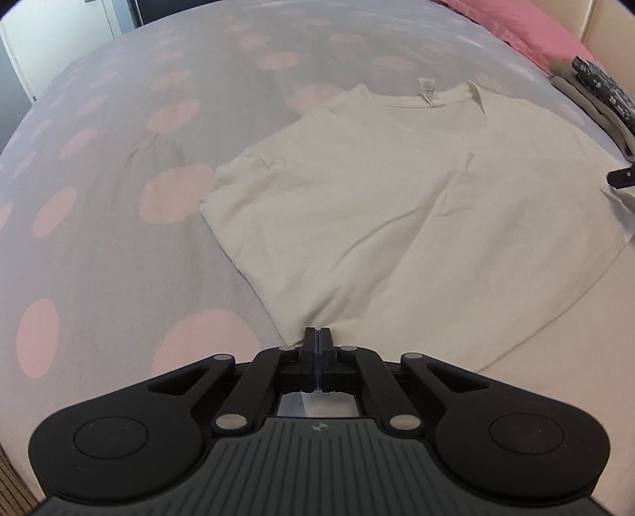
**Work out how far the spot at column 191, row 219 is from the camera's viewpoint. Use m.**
0.218

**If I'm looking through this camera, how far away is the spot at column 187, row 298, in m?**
0.185

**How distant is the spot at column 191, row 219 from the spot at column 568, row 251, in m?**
0.326

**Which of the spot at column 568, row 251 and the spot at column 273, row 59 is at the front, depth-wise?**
spot at column 568, row 251

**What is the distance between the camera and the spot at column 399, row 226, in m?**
0.204

